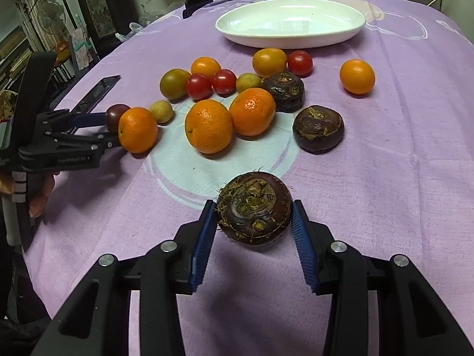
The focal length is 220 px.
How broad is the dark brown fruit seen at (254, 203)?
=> I'd say 39 mm.
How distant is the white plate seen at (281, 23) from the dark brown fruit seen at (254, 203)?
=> Around 364 mm, point to point.
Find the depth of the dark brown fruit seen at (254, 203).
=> The depth is 108 mm.
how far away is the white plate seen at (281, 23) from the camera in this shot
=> Depth: 352 mm.
